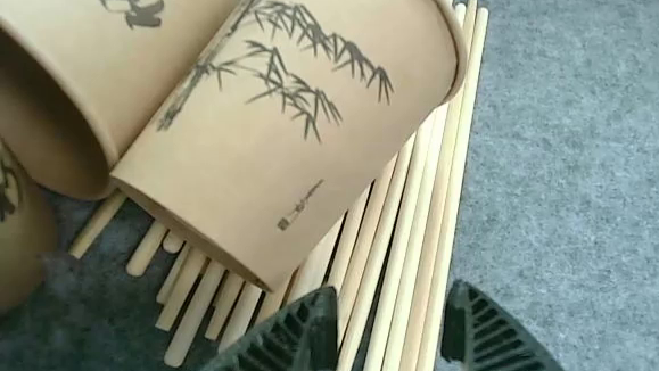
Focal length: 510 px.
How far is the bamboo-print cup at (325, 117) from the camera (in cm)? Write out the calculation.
Physical size: about 5.5 cm
Edges: (215, 38), (386, 161)
Size in pixels = sqrt((386 - 215)^2 + (161 - 38)^2) = 211 px
Depth = focal length * physical size / size in pixels = 510 * 5.5 / 211 = 13.3 cm
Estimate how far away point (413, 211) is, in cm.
18.3
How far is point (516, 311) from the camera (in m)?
0.178
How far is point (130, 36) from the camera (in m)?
0.126
